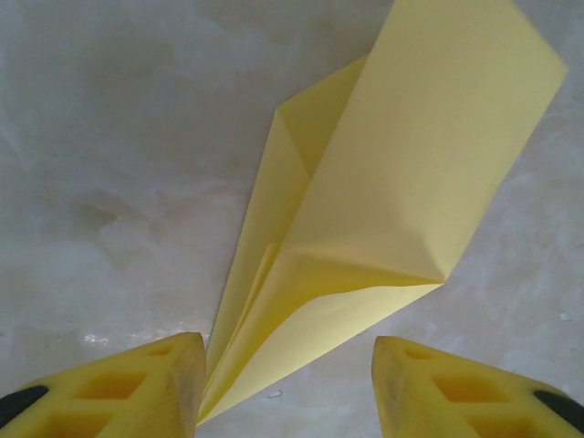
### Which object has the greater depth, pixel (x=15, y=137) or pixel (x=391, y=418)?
Pixel (x=15, y=137)

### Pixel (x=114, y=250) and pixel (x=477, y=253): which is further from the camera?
Pixel (x=477, y=253)

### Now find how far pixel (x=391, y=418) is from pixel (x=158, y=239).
About 9.8 cm

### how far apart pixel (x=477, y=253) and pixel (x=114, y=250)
About 16.9 cm

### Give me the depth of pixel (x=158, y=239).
About 13.5 cm

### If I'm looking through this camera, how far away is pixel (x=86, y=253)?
About 12.8 cm

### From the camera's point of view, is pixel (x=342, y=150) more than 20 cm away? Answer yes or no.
No

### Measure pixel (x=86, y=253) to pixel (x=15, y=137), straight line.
About 4.4 cm

